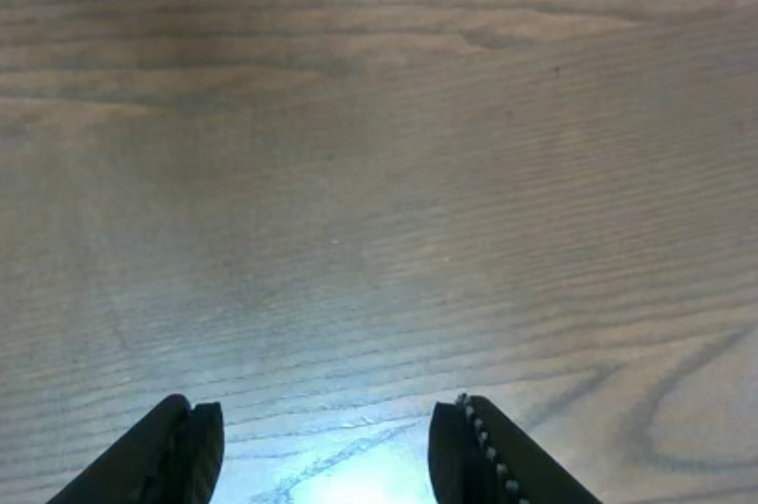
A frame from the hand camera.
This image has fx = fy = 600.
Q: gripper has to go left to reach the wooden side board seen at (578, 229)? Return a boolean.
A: false
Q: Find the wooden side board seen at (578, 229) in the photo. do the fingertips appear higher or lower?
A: lower
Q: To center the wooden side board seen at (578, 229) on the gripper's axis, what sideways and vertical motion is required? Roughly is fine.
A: right: 14 centimeters / down: 7 centimeters
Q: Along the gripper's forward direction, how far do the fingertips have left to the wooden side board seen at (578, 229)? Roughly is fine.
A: about 22 centimeters
